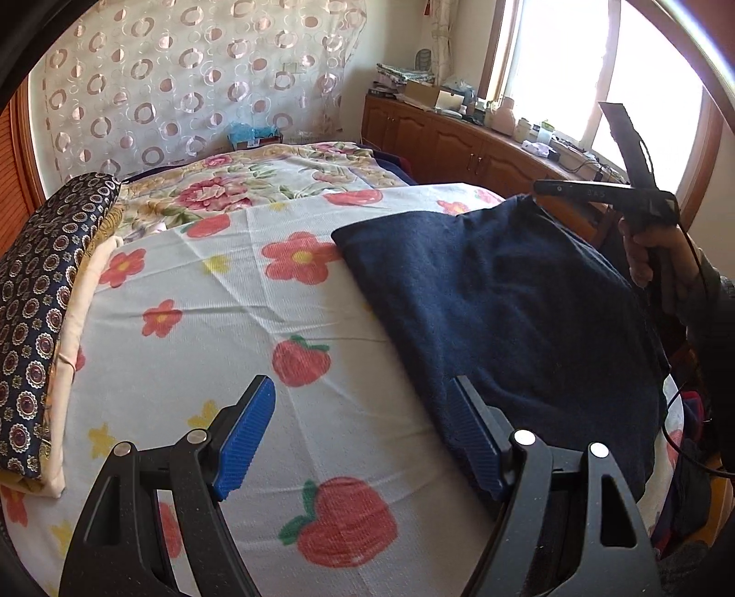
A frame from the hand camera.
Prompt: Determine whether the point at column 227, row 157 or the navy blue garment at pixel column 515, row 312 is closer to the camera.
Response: The navy blue garment at pixel column 515, row 312.

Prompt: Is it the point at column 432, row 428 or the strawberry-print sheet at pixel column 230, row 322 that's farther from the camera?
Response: The strawberry-print sheet at pixel column 230, row 322.

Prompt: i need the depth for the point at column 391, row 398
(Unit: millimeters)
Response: 154 millimetres.

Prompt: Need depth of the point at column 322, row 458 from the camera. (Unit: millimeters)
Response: 126 millimetres.

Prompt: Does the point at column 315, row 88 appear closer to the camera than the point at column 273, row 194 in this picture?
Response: No.

